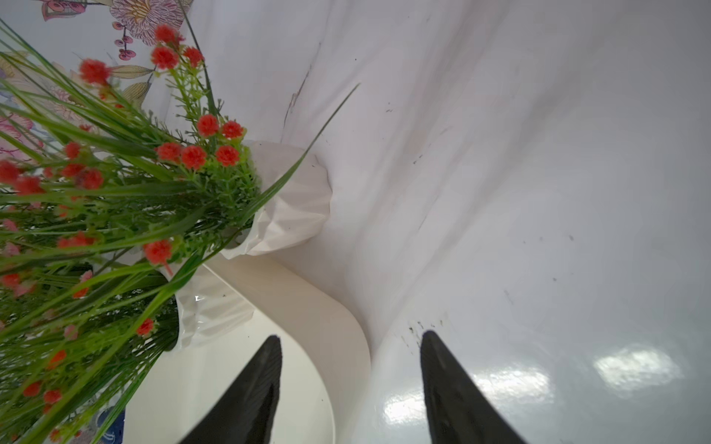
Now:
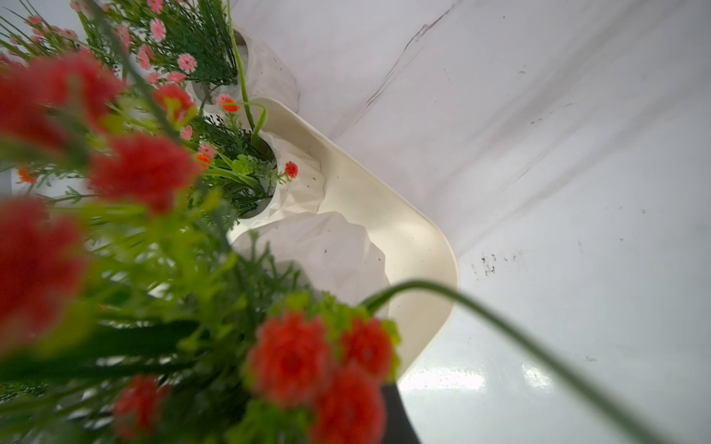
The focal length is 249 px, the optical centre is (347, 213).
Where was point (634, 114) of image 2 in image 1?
[521, 118]
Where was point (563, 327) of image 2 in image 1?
[520, 402]
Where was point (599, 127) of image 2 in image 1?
[486, 145]
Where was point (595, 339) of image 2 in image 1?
[564, 414]
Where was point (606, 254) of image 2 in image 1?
[543, 300]
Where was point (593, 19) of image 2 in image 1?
[441, 25]
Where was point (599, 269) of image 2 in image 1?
[540, 321]
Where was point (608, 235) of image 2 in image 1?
[538, 275]
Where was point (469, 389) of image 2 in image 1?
out of view
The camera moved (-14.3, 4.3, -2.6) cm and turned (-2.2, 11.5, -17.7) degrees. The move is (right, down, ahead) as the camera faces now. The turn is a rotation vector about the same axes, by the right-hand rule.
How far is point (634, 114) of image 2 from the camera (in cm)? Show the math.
In image 1: (521, 118)
Lens distortion: small, but non-square pixels can throw off triangulation
Estimated depth: about 20.1 cm
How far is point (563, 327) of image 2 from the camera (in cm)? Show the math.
In image 1: (520, 402)
Lens distortion: small, but non-square pixels can throw off triangulation
Estimated depth: about 21.0 cm
